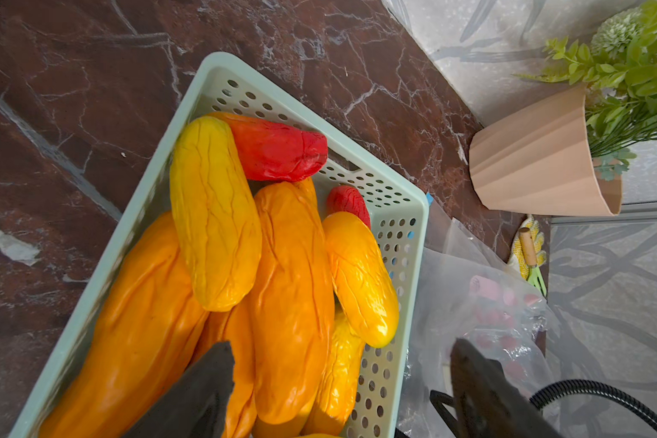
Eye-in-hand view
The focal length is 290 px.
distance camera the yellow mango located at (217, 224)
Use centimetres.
Around 17.6 centimetres.
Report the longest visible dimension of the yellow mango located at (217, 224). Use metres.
It comes to about 0.113 metres.
